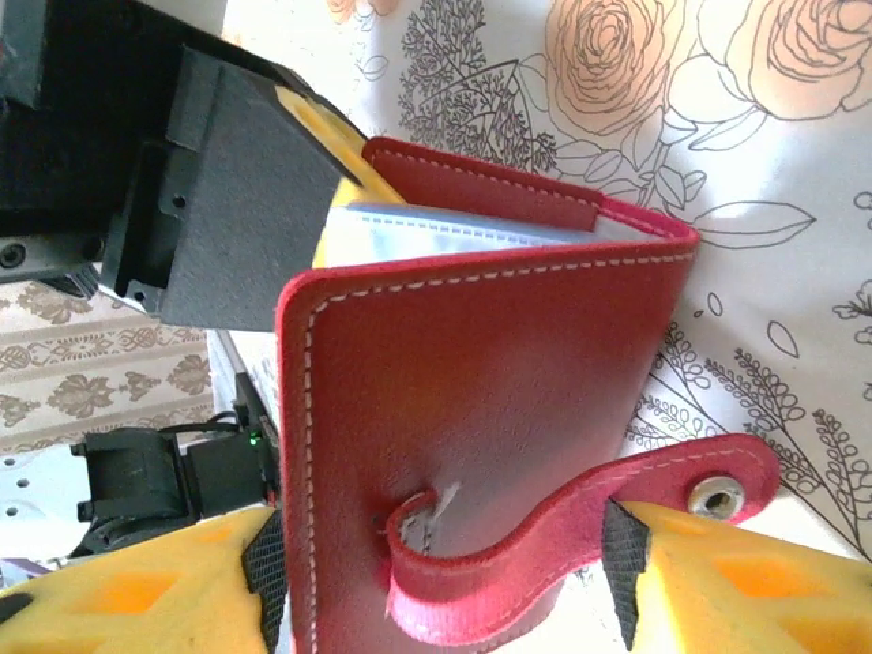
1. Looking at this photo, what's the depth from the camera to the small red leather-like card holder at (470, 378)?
Somewhere near 7.9 cm.
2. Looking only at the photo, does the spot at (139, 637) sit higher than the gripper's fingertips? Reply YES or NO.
NO.
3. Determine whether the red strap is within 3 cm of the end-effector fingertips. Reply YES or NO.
YES.
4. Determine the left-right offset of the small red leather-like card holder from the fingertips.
Estimate: 0.3 cm to the right.
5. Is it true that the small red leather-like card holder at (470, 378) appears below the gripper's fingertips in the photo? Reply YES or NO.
NO.
